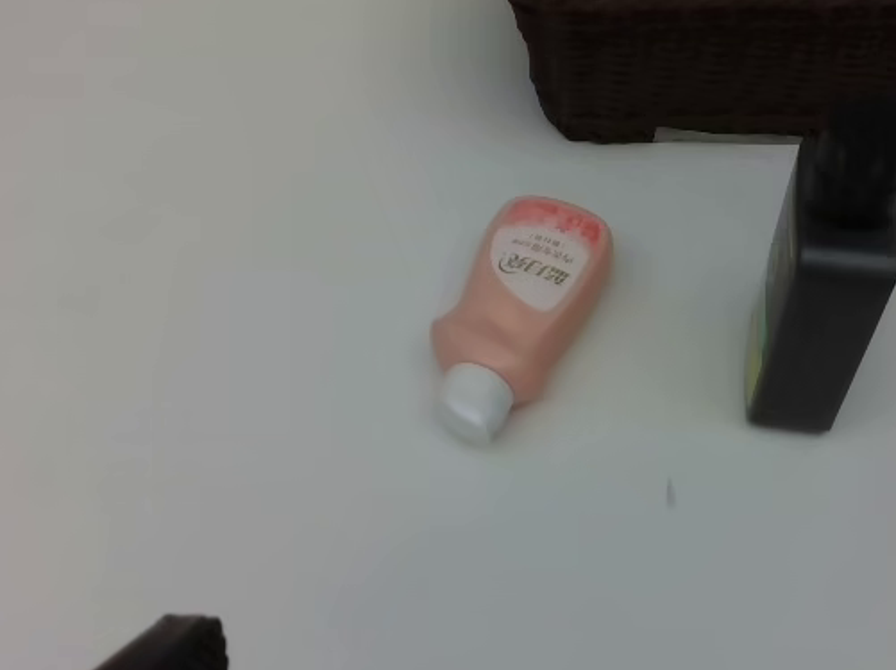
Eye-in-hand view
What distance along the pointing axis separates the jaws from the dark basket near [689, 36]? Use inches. 15.2 inches
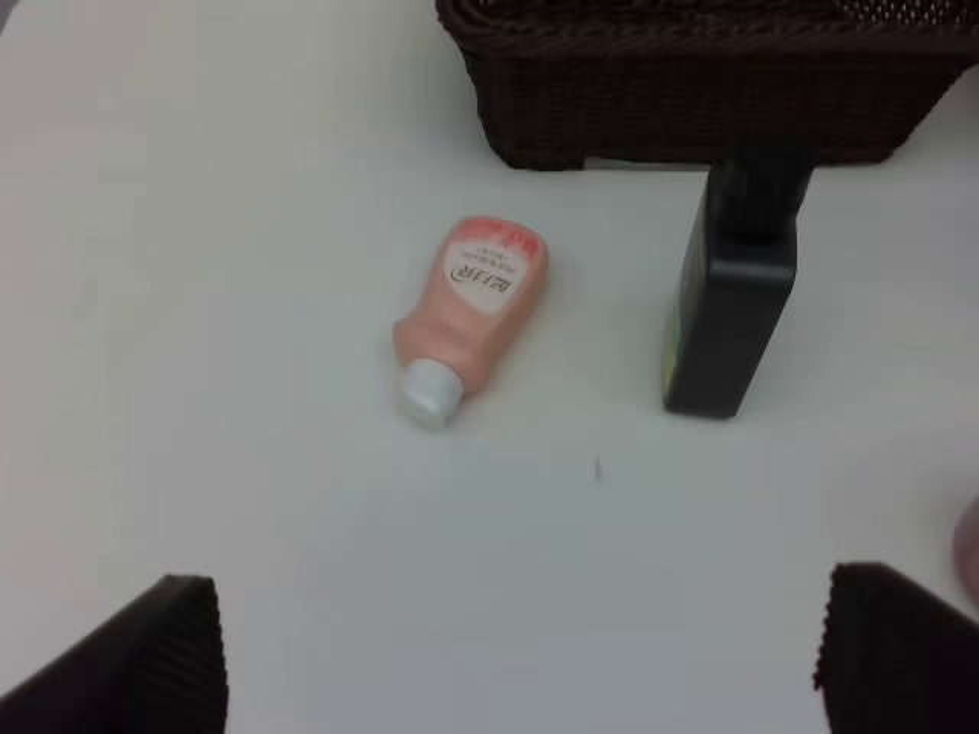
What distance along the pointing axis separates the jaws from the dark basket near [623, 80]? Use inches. 15.2 inches
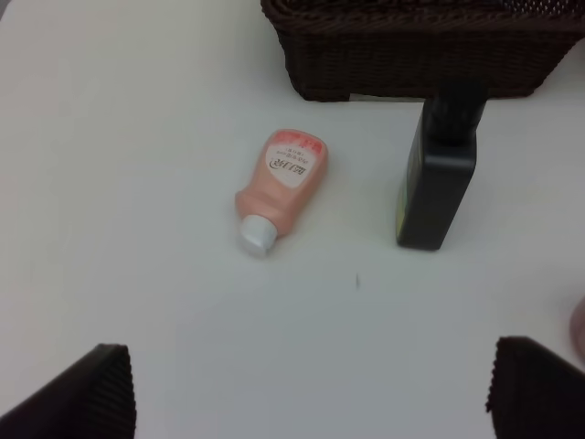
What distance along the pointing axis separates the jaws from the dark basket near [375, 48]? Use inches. 15.2 inches
